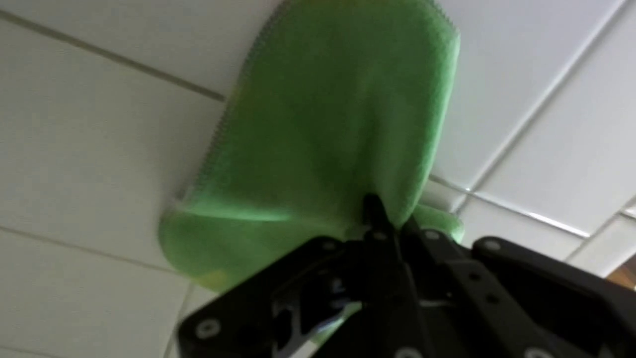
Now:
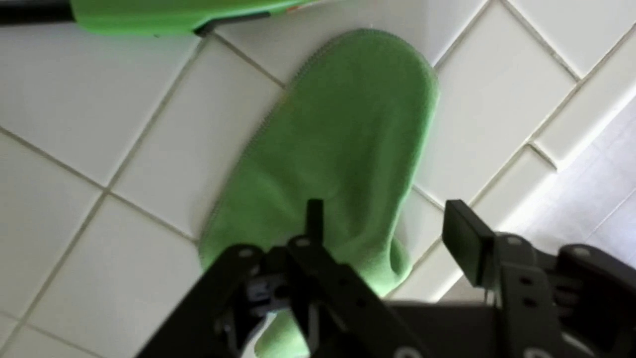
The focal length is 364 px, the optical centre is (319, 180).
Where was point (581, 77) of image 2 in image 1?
out of view
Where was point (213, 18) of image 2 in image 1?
out of view
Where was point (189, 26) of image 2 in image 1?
out of view
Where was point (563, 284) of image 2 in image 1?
on the gripper
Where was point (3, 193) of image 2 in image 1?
[136, 140]
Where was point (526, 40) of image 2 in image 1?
out of view
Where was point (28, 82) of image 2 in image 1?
out of view
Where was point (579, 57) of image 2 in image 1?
out of view
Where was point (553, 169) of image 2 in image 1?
out of view
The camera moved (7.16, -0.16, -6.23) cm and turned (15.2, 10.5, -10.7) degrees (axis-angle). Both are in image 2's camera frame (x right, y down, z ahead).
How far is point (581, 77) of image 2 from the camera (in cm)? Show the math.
Match in image 1: out of view, so can't triangulate
Estimated depth: about 22.0 cm
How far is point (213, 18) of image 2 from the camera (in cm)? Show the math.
Match in image 1: out of view, so can't triangulate
Estimated depth: about 17.4 cm
